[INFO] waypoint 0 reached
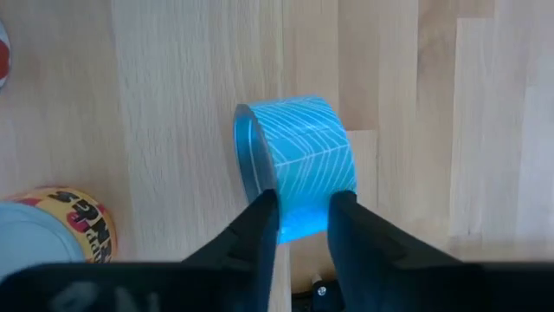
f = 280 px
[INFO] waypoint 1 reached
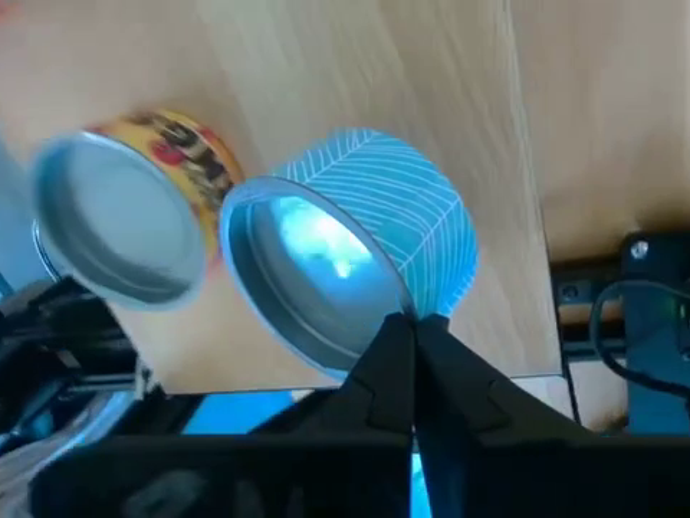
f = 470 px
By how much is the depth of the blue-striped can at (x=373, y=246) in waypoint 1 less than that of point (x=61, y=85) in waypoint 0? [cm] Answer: 4.6 cm
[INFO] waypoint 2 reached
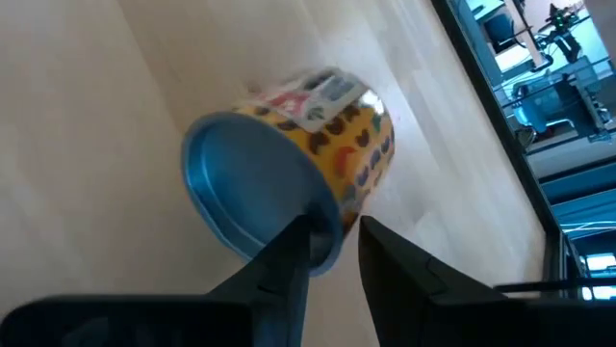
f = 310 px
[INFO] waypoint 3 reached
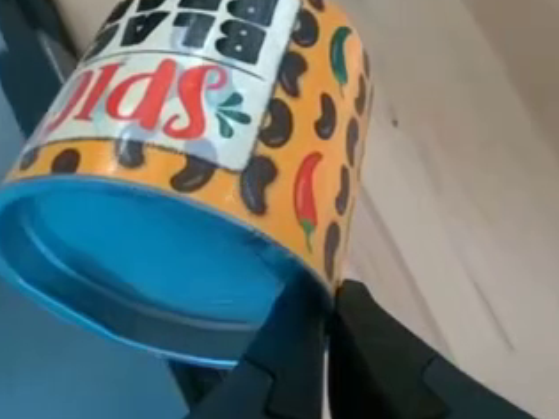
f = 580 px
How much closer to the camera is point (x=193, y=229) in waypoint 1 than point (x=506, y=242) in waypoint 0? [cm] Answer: 21.6 cm
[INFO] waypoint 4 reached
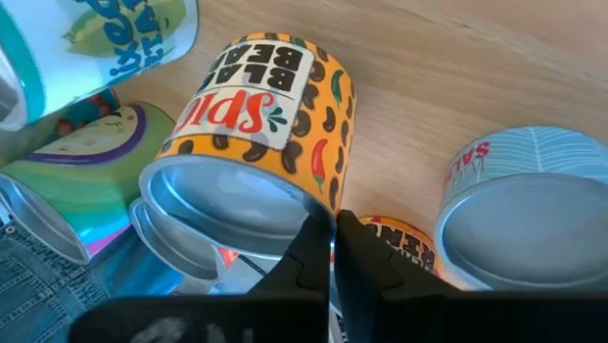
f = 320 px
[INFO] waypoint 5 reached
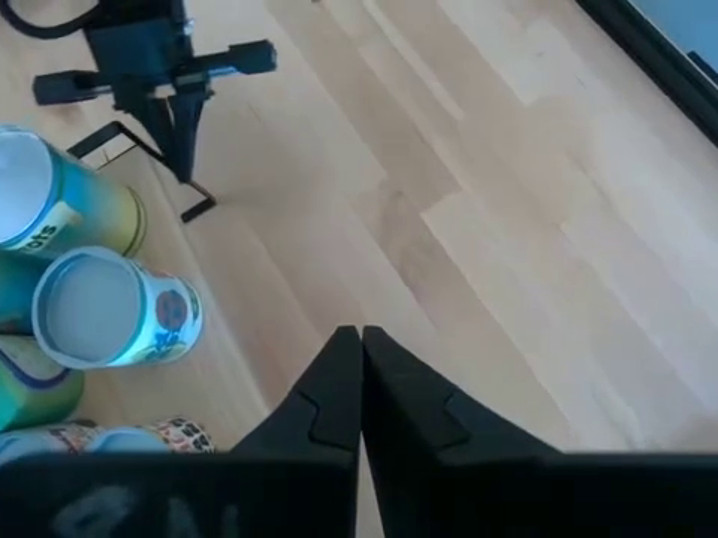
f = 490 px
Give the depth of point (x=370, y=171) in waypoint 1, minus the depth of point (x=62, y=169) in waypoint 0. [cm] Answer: -3.7 cm
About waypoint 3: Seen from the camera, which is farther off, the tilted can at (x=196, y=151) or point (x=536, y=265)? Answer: point (x=536, y=265)
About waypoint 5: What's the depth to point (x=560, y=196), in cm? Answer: about 46.1 cm
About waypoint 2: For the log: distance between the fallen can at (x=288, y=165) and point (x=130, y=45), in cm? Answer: about 9.3 cm
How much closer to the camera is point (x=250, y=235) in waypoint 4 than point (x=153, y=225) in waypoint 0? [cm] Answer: 2.9 cm
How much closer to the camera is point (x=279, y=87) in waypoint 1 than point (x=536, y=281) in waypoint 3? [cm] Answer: 13.6 cm
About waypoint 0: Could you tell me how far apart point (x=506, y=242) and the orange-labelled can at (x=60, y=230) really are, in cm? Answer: about 47.1 cm
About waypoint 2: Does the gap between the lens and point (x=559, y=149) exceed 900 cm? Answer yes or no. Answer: no
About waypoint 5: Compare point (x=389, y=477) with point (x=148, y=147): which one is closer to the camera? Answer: point (x=389, y=477)
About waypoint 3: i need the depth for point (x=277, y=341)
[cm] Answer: about 7.6 cm
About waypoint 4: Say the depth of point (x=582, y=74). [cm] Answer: about 10.5 cm
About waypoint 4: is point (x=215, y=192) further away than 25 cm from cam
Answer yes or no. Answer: no
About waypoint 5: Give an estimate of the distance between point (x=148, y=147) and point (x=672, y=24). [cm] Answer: about 51.2 cm
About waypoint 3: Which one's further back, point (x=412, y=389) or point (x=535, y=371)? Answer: point (x=535, y=371)
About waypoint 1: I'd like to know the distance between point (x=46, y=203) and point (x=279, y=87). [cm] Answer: about 8.8 cm
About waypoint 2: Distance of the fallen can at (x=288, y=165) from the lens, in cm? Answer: about 10.0 cm
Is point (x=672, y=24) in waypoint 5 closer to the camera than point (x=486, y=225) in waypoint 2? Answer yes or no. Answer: no
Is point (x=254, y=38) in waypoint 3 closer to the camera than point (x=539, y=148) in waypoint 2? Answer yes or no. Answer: yes
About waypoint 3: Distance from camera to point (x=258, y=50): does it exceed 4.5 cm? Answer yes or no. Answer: yes
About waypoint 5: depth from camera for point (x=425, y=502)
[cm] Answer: about 6.4 cm
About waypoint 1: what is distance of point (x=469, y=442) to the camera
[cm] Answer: about 6.1 cm
